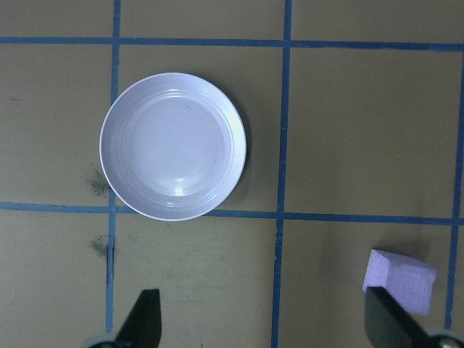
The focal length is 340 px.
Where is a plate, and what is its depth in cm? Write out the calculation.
Position in the image: (172, 143)
Edges: (172, 72), (172, 220)
Size in pixels = 220 − 72 = 148 px
Actual size ≈ 19.6 cm
Depth = focal length × actual size ÷ size in pixels = 340 × 19.6 ÷ 148 = 45.0 cm
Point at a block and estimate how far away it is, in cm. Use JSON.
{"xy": [408, 278], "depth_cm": 40.2}
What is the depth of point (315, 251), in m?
0.465
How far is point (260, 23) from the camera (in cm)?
45.8
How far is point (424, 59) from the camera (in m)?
0.450
